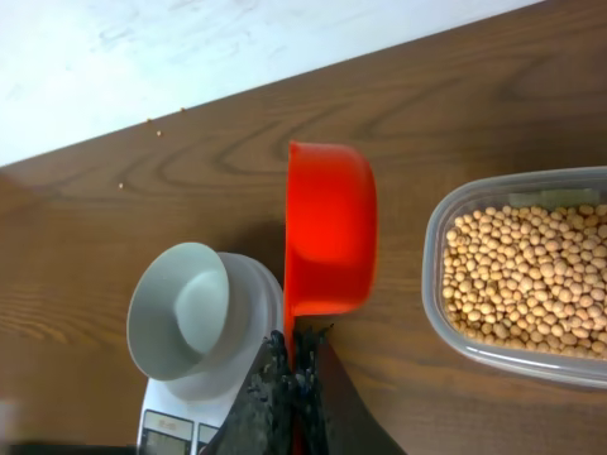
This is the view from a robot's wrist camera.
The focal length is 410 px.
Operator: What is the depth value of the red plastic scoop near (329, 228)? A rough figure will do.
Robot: About 4 inches
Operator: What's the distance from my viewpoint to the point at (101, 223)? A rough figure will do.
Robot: About 24 inches
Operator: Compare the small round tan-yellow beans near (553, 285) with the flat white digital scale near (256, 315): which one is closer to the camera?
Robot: The small round tan-yellow beans
